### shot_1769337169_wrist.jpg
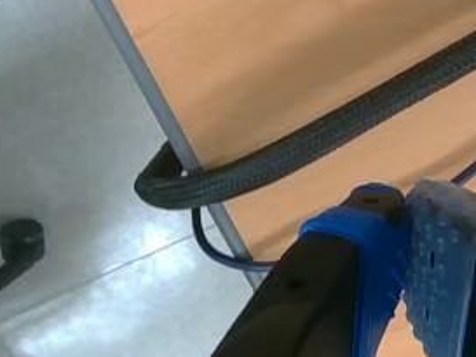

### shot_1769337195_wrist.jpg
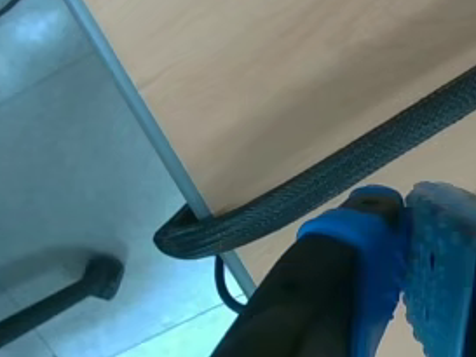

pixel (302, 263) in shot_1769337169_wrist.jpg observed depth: 99 mm
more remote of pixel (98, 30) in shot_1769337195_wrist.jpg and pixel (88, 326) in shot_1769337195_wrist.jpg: pixel (88, 326) in shot_1769337195_wrist.jpg
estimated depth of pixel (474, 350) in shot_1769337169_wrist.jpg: 102 mm
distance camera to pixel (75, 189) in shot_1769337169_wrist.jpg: 1160 mm
